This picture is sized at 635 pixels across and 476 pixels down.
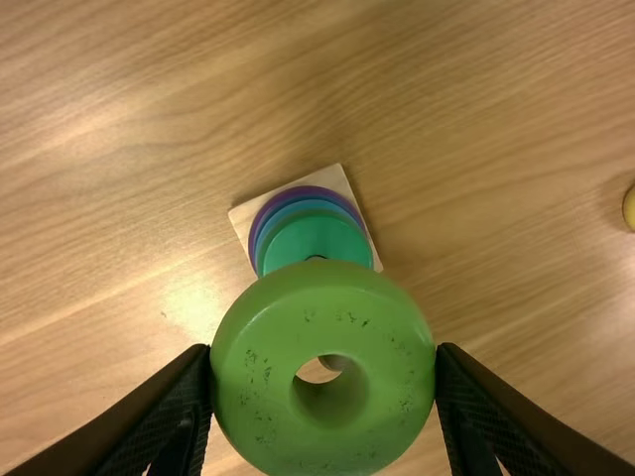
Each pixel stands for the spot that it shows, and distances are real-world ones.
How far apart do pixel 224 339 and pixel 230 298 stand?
0.696 feet

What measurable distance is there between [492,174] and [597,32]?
0.426 feet

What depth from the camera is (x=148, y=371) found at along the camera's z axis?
291 mm

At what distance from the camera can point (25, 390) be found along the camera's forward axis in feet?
0.926

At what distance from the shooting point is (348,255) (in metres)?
0.189

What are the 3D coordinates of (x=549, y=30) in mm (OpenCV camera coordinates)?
(168, -152, 283)

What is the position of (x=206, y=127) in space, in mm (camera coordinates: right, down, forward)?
(-79, -75, 267)

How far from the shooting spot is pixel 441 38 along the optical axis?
27.5 centimetres

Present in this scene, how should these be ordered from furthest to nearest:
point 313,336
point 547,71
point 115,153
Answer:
point 547,71, point 115,153, point 313,336

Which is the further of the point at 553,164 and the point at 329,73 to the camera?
the point at 553,164

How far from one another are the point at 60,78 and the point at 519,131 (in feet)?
1.068

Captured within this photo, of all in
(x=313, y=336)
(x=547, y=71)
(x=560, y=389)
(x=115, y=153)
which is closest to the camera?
(x=313, y=336)

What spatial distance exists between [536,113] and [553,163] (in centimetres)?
4.1

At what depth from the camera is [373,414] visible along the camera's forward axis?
0.086 m

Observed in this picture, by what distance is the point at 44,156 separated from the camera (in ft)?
0.849

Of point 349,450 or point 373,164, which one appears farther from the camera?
point 373,164

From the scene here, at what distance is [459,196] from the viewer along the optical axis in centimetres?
29.6

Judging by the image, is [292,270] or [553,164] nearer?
[292,270]

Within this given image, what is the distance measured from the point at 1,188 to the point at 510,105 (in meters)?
0.365

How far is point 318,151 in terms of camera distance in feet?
0.914

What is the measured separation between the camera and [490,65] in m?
0.283

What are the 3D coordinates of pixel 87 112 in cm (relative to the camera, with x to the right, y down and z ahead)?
(-15.6, -8.3, 25.7)

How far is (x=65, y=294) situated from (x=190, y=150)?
0.137 meters
